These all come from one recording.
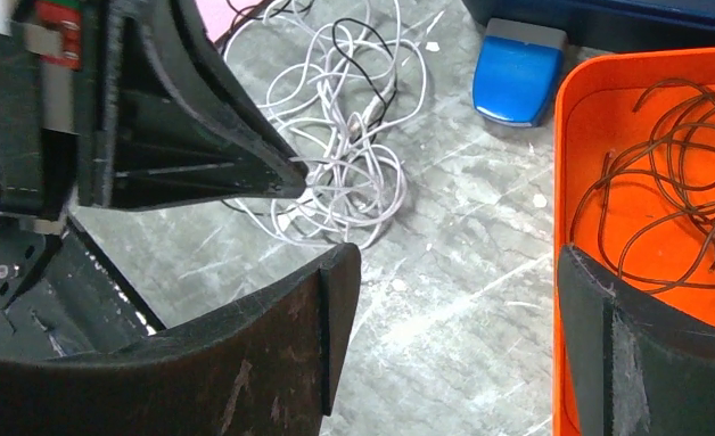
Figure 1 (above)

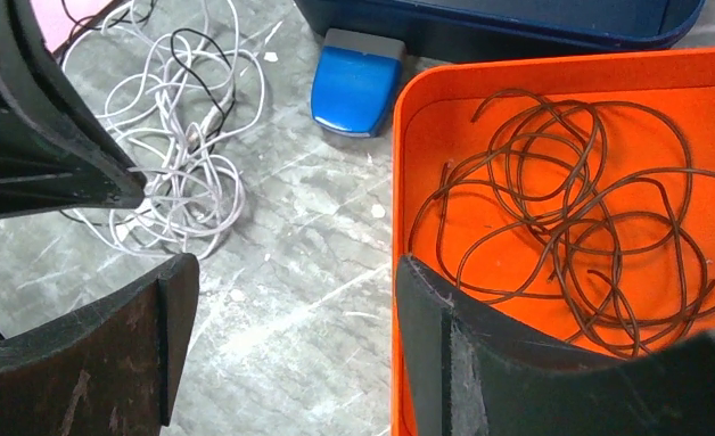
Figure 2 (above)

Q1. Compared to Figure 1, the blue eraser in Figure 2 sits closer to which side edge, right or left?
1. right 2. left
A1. 2

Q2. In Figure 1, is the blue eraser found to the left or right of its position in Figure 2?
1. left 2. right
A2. 2

